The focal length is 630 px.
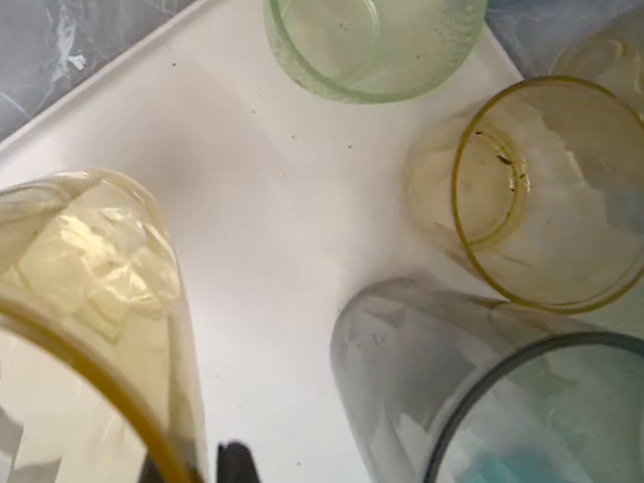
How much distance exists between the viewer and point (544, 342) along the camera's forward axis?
0.529ft

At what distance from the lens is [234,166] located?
280 mm

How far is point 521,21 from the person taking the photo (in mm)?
305

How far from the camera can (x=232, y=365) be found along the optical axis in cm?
28.9

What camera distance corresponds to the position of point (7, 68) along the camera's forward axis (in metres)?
0.256

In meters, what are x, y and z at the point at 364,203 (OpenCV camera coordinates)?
(0.017, -0.018, 0.295)

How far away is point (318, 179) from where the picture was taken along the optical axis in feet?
0.947

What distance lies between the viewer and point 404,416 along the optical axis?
0.181 metres

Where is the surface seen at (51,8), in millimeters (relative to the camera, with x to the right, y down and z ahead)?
(-121, -97, 258)

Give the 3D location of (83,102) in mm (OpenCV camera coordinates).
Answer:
(-106, -57, 262)

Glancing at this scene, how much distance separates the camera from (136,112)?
268 millimetres

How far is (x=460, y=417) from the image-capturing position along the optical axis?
0.158 m
